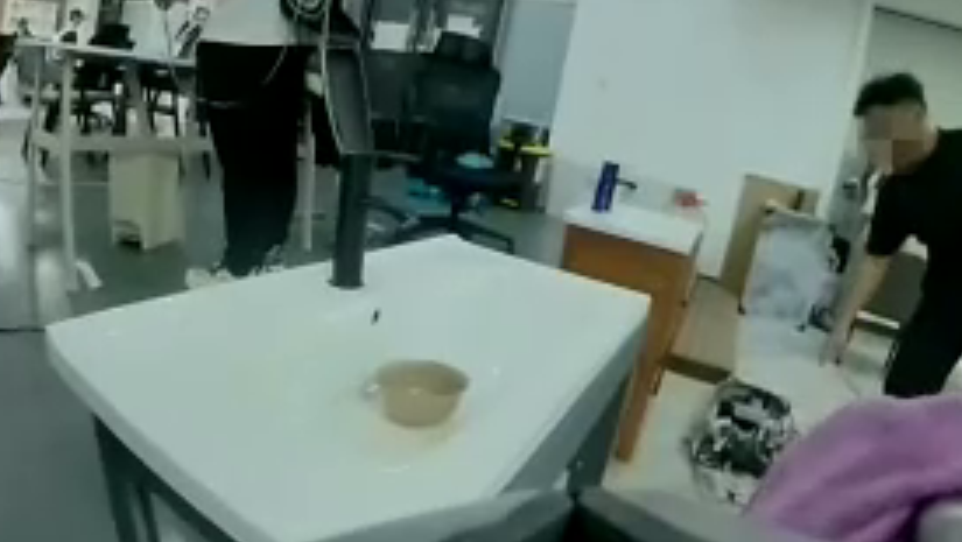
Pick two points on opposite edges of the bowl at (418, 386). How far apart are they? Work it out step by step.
True size ≈ 7.2 cm
Edges: (376, 395), (463, 395)
Size in pixels = 463 - 376 = 87 px
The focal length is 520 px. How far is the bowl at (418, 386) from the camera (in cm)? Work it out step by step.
Depth = focal length * true size / size in pixels = 520 * 7.2 / 87 = 43.0 cm
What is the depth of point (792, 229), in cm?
295.3
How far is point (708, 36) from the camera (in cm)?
338.7
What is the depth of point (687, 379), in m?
2.111
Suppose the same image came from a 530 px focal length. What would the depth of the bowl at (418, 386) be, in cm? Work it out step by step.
Depth = focal length * true size / size in pixels = 530 * 7.2 / 87 = 43.9 cm
